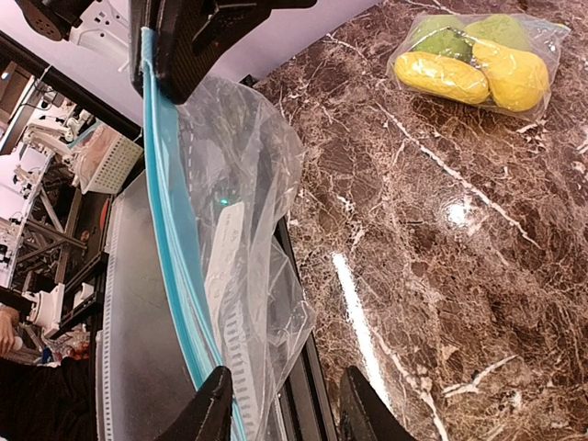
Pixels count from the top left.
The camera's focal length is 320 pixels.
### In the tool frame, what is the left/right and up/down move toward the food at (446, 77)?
right by 0.172 meters / up by 0.104 meters

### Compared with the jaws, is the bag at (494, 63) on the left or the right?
right

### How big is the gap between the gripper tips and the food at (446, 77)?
0.330 meters

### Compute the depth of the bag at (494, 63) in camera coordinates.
0.241 meters

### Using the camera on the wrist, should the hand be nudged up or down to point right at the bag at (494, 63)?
up

